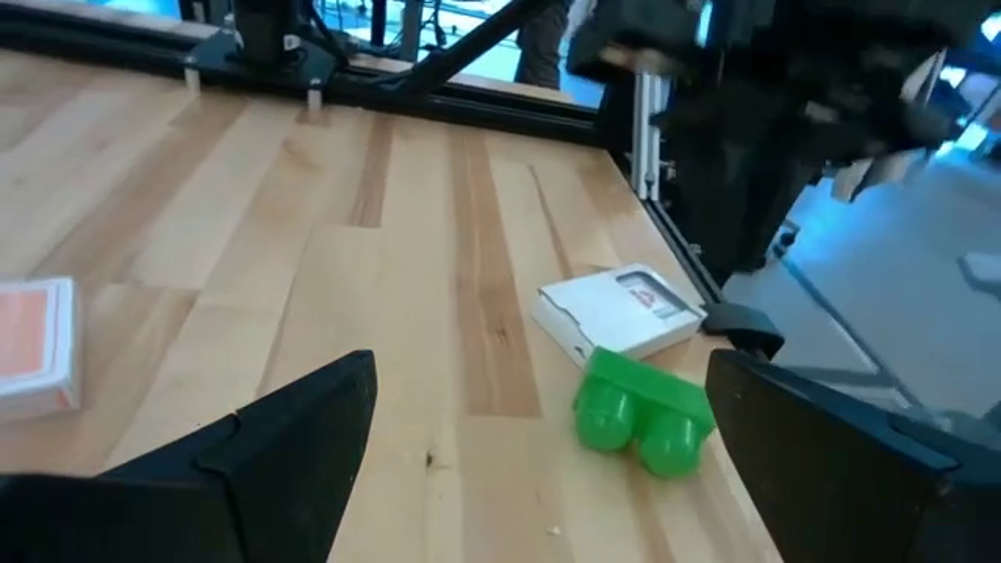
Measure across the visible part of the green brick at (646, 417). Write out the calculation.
Actual size ≈ 6.0 cm
Opposite edges: (579, 390), (704, 440)
Size in pixels = √((704 - 579)² + (440 - 390)²) = 135 px
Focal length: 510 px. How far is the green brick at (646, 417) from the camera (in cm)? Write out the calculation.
Depth = focal length · actual size / size in pixels = 510 · 6.0 / 135 = 22.7 cm
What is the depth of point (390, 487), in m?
0.205
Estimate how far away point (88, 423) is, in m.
0.198
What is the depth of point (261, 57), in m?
0.471
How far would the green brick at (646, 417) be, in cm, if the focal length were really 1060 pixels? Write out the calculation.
Depth = focal length · actual size / size in pixels = 1060 · 6.0 / 135 = 47.1 cm
